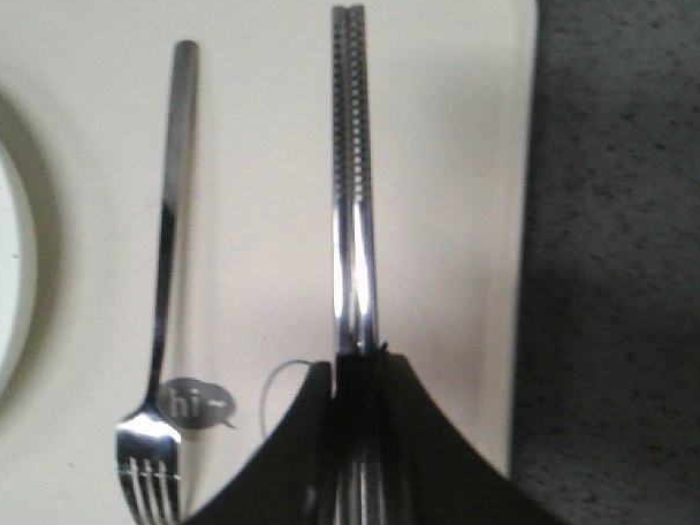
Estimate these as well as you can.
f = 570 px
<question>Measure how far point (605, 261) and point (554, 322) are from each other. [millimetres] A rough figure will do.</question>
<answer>27 mm</answer>
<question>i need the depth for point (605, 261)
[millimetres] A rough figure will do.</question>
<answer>195 mm</answer>
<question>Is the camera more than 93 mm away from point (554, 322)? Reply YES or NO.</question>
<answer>YES</answer>
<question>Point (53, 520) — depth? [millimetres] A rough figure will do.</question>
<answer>223 mm</answer>
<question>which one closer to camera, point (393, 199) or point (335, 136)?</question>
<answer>Point (335, 136)</answer>
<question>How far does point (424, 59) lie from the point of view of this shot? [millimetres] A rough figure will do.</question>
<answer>208 mm</answer>
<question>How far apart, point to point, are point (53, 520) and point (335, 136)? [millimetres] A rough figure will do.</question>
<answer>201 mm</answer>
